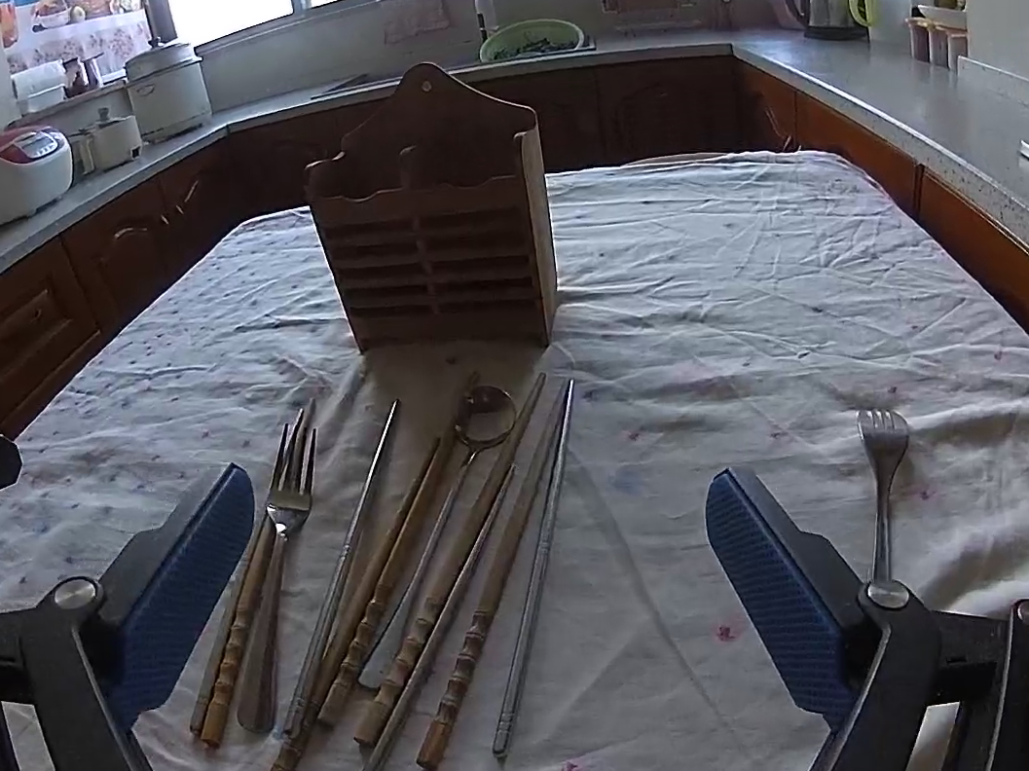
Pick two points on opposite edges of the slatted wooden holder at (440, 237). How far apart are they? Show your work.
True span ≈ 19.3 cm
Edge pixels: (411, 68), (442, 340)
Span in the image = sqrt((442 - 411)^2 + (340 - 68)^2) = 274 px
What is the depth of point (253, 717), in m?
0.187
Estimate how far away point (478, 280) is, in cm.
38.9
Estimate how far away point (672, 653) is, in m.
0.191
